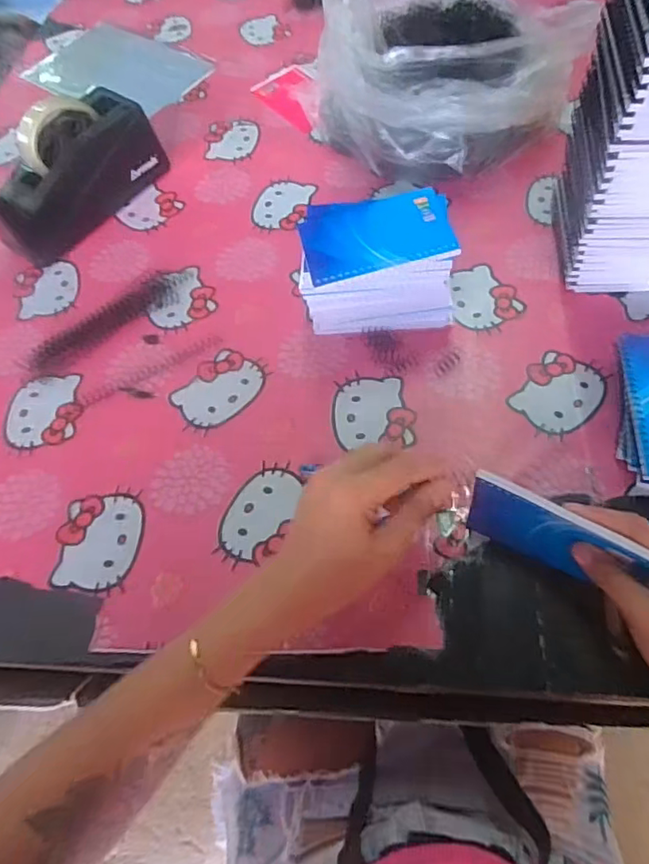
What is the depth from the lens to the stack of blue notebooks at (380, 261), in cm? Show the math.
Opposite edges: (301, 253), (460, 253)
Real size across the view: about 15.0 cm
Apparent size = 460 - 301 = 159 px
Focal length: about 570 px
Distance = focal length * real size / apparent size = 570 * 15.0 / 159 = 53.8 cm
